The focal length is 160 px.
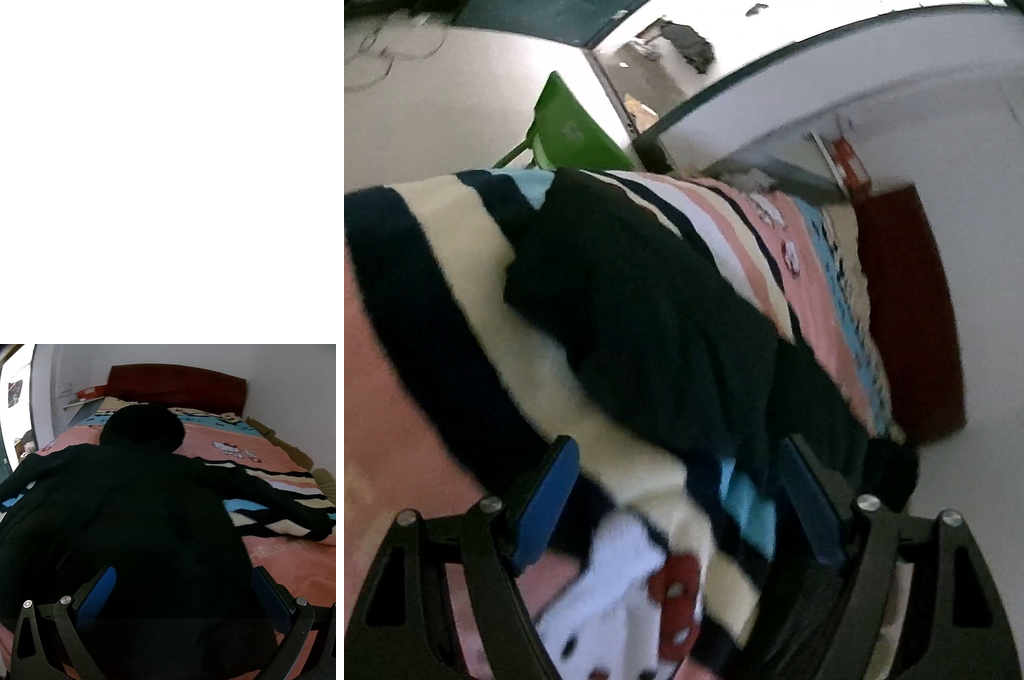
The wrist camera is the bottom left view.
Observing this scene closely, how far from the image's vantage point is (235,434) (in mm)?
982

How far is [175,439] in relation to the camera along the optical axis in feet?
1.80

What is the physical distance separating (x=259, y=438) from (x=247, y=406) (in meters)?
0.72

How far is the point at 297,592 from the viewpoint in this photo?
0.18 meters

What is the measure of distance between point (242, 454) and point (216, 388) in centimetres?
118.1

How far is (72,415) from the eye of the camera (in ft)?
3.75

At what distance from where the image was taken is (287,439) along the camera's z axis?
0.80 m

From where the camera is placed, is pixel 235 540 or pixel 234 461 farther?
pixel 234 461

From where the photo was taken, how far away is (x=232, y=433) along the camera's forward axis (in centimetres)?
99.8

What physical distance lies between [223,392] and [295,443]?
3.419 ft

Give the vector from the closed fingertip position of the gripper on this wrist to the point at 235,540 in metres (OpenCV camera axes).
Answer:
(0.096, 0.003, 0.114)

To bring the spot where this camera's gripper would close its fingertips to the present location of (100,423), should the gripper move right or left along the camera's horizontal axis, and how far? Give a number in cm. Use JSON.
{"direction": "left", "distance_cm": 52.3}

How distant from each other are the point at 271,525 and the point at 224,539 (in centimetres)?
15.5

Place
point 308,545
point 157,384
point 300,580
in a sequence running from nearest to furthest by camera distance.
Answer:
point 300,580 → point 308,545 → point 157,384

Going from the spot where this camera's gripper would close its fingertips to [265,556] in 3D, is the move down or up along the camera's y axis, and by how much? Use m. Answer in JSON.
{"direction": "down", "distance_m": 0.034}

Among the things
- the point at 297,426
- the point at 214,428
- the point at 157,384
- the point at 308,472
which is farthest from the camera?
the point at 157,384

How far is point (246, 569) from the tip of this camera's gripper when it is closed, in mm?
124

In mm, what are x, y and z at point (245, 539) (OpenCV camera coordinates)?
(145, 51, 273)

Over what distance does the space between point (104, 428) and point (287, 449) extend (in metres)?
1.08

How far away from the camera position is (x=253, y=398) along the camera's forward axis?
1.16m

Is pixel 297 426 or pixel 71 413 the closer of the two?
pixel 297 426

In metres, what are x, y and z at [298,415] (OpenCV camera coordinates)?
(0.831, -0.667, 0.639)

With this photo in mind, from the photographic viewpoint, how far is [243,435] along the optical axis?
1000 millimetres

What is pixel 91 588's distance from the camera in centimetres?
7.7

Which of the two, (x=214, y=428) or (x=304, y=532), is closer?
(x=304, y=532)

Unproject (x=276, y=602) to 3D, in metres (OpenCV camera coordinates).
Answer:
(0.058, 0.049, 0.061)

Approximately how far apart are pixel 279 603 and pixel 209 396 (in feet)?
6.04
